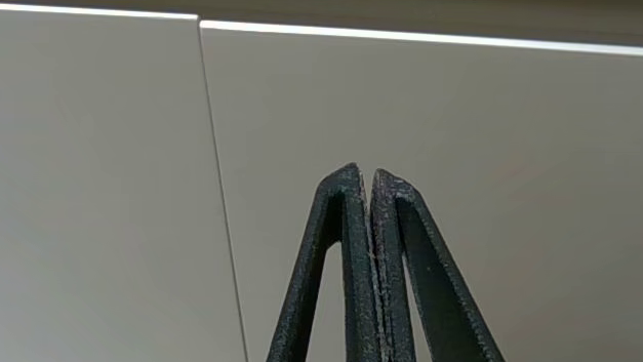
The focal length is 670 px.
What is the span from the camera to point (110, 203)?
0.368 metres

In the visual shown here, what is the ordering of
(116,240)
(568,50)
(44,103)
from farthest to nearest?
(116,240) > (44,103) > (568,50)

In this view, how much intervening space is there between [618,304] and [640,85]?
5.78 inches

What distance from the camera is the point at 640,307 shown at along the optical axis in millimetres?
374

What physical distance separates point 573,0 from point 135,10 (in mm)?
183

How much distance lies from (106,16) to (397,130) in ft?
0.456

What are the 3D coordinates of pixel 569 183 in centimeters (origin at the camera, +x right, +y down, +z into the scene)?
(11.9, 0.1, 32.0)

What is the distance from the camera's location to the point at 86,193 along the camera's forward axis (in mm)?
365

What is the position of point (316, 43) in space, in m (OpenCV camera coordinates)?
(-0.002, -0.058, 0.287)

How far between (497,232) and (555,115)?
0.076m

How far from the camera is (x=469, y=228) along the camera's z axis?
34.7cm

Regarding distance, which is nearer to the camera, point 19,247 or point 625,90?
point 625,90

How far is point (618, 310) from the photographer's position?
37.7 cm

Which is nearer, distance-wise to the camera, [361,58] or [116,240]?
[361,58]

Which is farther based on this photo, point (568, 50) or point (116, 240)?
point (116, 240)

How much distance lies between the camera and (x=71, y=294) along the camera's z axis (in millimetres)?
432

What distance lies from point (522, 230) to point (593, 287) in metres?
0.063

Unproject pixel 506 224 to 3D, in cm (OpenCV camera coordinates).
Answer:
(9.5, 2.2, 34.3)

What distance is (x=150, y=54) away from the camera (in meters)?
0.301

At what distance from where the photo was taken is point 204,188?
352 millimetres

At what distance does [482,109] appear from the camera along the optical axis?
0.980ft

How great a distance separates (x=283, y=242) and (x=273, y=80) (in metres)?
0.105

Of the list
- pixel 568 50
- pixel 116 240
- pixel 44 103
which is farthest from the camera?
pixel 116 240
